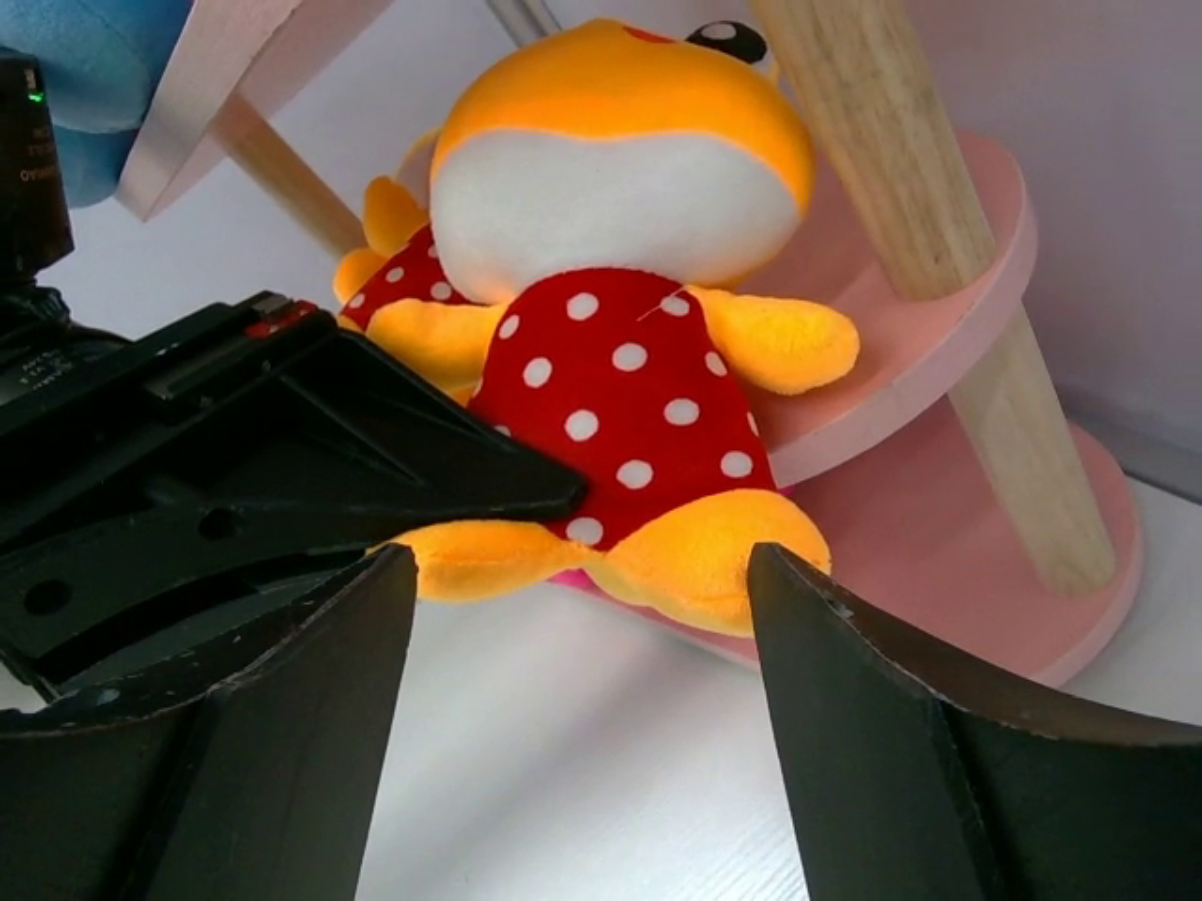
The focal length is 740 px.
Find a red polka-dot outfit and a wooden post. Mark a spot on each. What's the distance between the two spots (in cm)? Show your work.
Red polka-dot outfit: pixel (607, 376), depth: about 18.3 cm
Wooden post: pixel (849, 55), depth: about 16.6 cm
Offset across the image: about 9.0 cm
Depth offset = 18.3 - 16.6 = 1.7 cm
Straight-line distance = sqrt(offset across the image^2 + depth offset^2) = sqrt(9.0^2 + 1.7^2) = 9.2 cm
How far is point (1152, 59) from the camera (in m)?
0.232
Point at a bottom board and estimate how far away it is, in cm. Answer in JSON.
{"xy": [924, 545], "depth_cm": 35.0}
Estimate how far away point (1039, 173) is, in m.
0.302
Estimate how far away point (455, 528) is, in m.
0.164
